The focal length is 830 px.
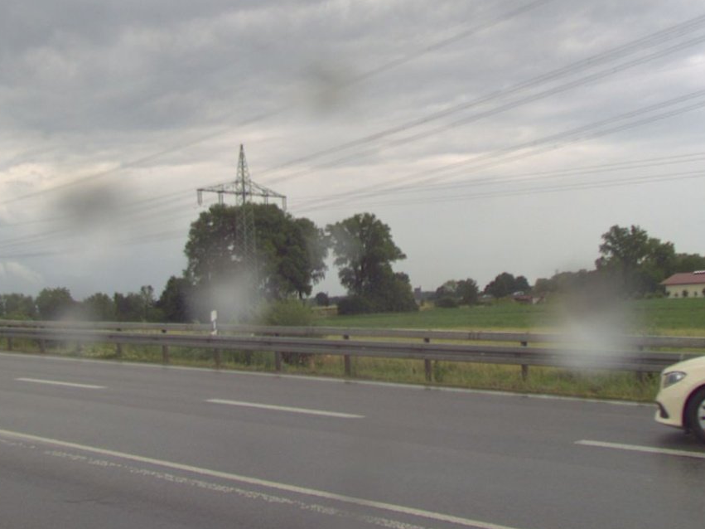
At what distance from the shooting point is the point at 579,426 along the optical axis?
996 centimetres

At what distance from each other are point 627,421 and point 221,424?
5038mm

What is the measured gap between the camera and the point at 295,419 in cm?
1076

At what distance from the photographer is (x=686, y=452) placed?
27.2 feet

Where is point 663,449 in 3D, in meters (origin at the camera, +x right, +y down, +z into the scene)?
(3.09, 1.80, 8.44)

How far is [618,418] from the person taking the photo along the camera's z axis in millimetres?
10686

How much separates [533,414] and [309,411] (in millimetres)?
3005

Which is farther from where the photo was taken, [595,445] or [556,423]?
[556,423]

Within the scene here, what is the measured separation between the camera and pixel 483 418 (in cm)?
1065

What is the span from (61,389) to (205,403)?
3.80 meters

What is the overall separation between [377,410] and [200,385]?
15.9ft

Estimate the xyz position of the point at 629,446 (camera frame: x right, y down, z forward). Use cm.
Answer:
(284, 183, 867)

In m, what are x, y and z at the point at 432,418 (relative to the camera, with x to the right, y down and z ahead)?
(1.02, 1.93, 10.74)

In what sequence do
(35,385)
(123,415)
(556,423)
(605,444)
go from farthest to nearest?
(35,385) > (123,415) > (556,423) > (605,444)

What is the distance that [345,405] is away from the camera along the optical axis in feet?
39.5

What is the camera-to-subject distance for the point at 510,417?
1066 cm

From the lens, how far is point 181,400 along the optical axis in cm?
1278

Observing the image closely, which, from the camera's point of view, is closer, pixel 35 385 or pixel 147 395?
pixel 147 395

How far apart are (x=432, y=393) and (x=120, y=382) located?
6.00 meters

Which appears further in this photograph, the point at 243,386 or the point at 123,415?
the point at 243,386

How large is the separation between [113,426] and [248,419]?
175 centimetres

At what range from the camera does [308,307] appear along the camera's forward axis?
60.6 meters

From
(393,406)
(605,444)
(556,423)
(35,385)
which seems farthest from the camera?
(35,385)
